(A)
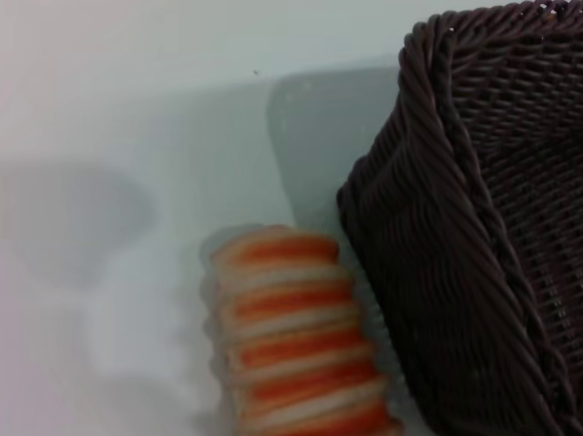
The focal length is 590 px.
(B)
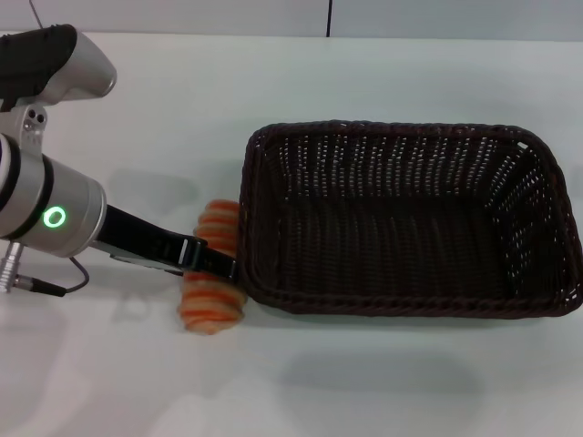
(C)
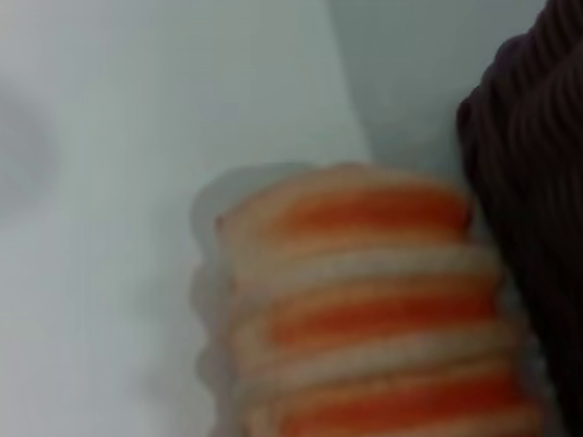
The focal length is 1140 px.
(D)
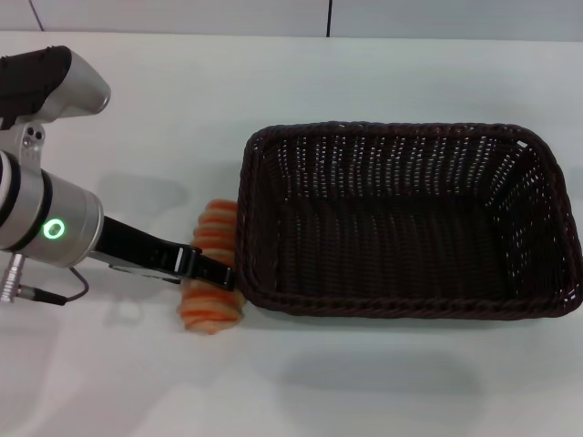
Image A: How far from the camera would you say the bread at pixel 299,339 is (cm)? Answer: The depth is 21 centimeters.
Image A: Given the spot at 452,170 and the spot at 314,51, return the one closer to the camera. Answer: The spot at 452,170 sits closer.
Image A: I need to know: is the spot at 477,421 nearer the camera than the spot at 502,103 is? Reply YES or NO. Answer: YES.
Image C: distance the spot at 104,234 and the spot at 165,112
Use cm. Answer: ~3 centimeters
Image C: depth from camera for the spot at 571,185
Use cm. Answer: It's roughly 21 centimeters from the lens.
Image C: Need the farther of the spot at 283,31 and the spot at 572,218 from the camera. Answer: Looks like the spot at 283,31.
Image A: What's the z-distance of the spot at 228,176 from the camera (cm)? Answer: The spot at 228,176 sits about 25 centimeters away.
